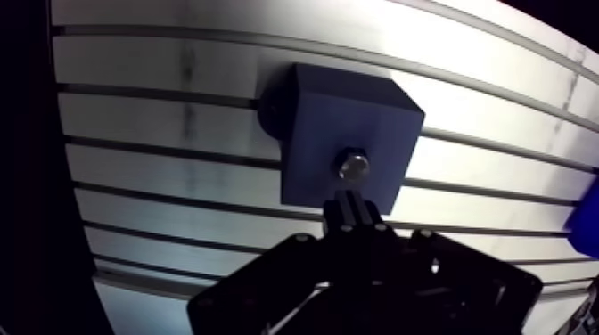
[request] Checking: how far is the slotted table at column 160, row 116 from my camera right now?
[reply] About 0.257 meters.
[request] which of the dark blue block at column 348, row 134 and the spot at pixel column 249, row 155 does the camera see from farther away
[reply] The spot at pixel column 249, row 155.
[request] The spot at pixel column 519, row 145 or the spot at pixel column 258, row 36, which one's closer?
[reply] The spot at pixel column 258, row 36.
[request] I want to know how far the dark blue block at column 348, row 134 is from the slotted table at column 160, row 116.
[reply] About 0.152 meters.
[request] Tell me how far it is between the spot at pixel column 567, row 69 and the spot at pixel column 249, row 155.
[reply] About 0.308 meters.
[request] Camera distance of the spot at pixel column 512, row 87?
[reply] About 0.243 meters.
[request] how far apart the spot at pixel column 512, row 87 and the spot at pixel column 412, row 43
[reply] About 0.107 meters.
